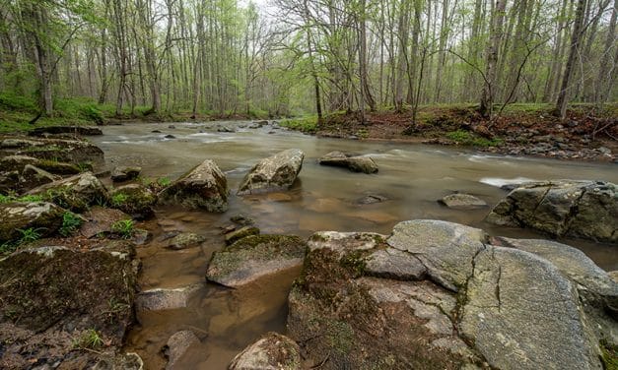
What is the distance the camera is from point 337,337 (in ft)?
5.87

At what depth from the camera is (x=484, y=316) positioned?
1.63 meters

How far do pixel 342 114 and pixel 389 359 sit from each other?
17786 millimetres

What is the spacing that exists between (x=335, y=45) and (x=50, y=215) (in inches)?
490

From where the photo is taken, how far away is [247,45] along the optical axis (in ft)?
117

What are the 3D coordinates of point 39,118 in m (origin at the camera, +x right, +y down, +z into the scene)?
(-11.21, -2.77, 11.95)

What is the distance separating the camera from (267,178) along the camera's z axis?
5.46m

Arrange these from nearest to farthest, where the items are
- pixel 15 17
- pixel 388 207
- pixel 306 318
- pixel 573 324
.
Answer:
pixel 573 324, pixel 306 318, pixel 388 207, pixel 15 17

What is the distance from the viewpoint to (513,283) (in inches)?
70.7

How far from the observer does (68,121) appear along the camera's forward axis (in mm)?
12773

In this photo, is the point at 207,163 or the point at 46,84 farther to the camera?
the point at 46,84

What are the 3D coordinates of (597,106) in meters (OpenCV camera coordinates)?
(10.65, -2.89, 10.58)

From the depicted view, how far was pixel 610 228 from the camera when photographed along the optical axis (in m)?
3.33

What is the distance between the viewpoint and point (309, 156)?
9195 millimetres

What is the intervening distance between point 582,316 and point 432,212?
3.08 metres

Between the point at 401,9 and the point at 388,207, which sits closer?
the point at 388,207

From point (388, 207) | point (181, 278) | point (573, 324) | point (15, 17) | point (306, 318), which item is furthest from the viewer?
point (15, 17)

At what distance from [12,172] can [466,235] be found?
5.75m

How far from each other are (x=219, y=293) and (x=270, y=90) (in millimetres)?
46682

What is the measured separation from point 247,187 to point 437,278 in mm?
3976

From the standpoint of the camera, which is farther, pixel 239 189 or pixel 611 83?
pixel 611 83

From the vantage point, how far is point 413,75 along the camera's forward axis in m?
15.6

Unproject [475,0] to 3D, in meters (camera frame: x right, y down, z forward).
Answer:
(12.12, -13.44, 20.86)
